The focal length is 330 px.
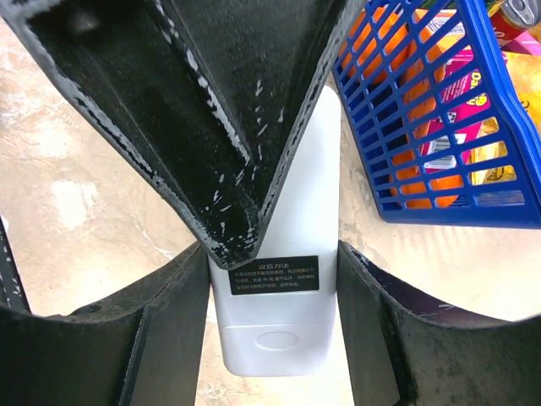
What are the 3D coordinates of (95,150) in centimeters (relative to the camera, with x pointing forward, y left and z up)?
(30.4, 16.8, 5.3)

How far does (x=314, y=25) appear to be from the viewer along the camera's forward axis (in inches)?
2.75

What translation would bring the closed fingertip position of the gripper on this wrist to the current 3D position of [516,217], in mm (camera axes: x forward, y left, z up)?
(64, -157, 12)

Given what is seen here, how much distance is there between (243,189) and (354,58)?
0.982 ft

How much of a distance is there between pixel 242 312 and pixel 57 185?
24.3 centimetres

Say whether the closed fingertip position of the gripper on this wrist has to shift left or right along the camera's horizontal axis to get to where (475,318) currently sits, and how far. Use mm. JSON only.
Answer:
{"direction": "right", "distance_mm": 41}

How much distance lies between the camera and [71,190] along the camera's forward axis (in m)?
0.294

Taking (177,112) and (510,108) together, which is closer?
(177,112)

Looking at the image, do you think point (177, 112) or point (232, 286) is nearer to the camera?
point (177, 112)

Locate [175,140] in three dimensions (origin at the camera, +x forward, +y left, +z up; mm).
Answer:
(77, 24, 16)

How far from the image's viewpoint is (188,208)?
89 mm

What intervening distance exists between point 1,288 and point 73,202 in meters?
0.087

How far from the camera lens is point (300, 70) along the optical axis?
7.5cm

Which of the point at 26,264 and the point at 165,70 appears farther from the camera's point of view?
the point at 26,264

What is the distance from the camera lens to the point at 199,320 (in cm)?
11.7

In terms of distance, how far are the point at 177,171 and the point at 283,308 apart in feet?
0.271

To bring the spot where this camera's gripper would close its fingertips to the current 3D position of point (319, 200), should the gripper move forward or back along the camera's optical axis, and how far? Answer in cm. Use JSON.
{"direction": "back", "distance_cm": 2.7}

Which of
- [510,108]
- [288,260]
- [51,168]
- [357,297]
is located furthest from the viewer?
[51,168]

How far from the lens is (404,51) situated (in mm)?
277

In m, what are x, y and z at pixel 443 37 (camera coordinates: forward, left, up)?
(0.228, -0.115, 0.118)

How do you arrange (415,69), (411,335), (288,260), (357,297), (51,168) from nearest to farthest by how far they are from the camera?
(411,335)
(357,297)
(288,260)
(415,69)
(51,168)

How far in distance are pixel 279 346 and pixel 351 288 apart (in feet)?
0.176

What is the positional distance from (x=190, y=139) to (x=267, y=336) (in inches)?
3.99

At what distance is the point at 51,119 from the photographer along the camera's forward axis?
297 millimetres

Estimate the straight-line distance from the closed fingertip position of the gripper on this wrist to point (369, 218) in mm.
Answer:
254

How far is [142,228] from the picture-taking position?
30.8 cm

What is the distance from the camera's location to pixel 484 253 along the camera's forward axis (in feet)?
1.387
